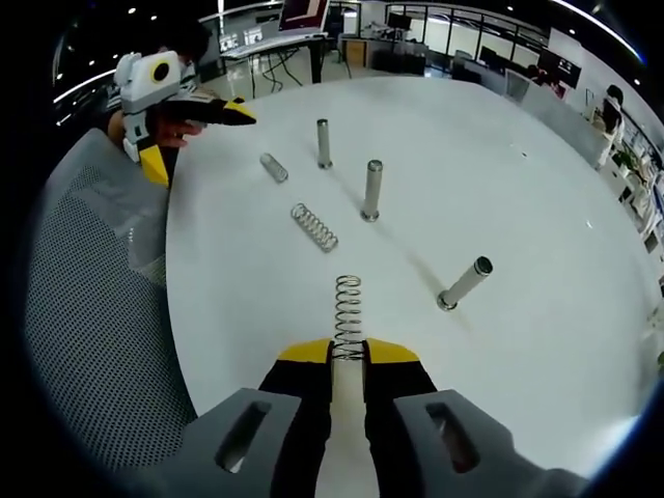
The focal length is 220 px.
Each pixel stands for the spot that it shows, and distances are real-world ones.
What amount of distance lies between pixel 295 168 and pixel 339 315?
0.595 feet

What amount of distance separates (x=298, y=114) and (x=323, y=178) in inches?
8.42

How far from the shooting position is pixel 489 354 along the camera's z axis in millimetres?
125

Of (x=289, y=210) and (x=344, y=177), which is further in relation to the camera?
(x=344, y=177)

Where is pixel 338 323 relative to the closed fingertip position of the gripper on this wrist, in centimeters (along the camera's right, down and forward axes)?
(-0.5, -1.0, 1.8)

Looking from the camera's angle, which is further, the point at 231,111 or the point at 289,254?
the point at 231,111

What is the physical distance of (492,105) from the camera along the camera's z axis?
0.499 meters

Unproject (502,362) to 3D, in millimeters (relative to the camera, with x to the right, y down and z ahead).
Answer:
(127, 91, 119)

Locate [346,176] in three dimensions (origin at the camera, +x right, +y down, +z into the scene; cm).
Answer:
(0.6, -7.7, 23.6)

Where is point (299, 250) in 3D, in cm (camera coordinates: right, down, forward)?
(-3.4, 0.3, 18.3)

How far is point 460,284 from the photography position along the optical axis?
0.126m

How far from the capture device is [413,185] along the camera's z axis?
0.746 ft

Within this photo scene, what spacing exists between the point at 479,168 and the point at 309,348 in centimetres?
31.1

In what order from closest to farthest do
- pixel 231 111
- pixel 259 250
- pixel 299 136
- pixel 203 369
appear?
pixel 203 369 → pixel 259 250 → pixel 231 111 → pixel 299 136

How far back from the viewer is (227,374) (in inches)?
4.90

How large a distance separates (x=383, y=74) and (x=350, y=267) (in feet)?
15.184

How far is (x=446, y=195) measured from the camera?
21.9cm

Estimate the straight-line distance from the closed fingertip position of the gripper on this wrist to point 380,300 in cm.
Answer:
4.6

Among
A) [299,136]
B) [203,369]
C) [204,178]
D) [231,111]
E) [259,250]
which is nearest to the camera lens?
[203,369]

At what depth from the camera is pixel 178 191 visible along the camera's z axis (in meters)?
0.244

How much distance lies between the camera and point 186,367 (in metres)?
0.124

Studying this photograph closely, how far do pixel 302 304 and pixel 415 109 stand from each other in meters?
0.432

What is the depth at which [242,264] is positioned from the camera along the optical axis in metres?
0.176

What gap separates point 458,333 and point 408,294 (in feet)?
0.165

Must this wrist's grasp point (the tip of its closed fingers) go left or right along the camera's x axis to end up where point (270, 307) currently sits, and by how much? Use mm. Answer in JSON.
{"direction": "left", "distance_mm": 56}

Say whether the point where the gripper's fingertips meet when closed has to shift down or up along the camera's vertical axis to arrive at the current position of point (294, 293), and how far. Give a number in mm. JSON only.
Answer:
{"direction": "up", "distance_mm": 27}

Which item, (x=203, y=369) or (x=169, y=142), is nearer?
(x=203, y=369)
